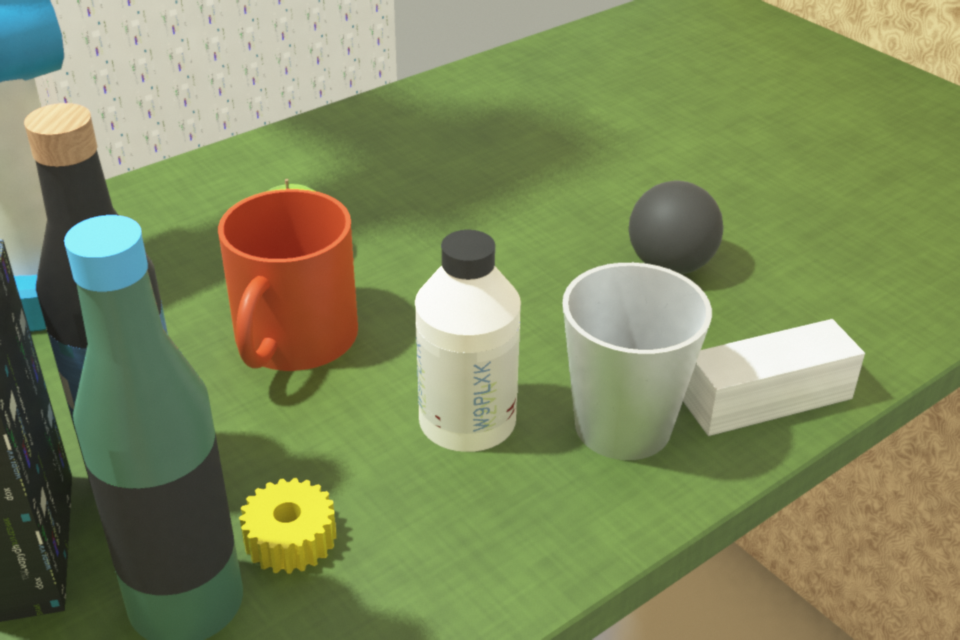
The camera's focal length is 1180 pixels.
[request] Say the depth of the spot at pixel 258,276. (in cm)
[reply] 72.2 centimeters
[request] Is the gear at pixel 288,525 farther from the camera than the ball at pixel 676,226, or is it the other way around?
[reply] the ball
[request] What's the camera's distance to the block at pixel 773,376 (cm)?
[reply] 71.1 centimeters
[request] Can you tell how far the mug at pixel 291,290 is from the camera (cm)?
[reply] 72.8 centimeters
[request] depth check: the spot at pixel 320,302 beyond the spot at pixel 33,422? Return a boolean.
[reply] true
[request] Judging by depth only, is the spot at pixel 689,17 nearer to the viewer than the spot at pixel 209,431? Return a boolean.
[reply] false
[request] Please determine whether the spot at pixel 759,108 is closer to the camera than the spot at pixel 601,349. Return a boolean.
[reply] false
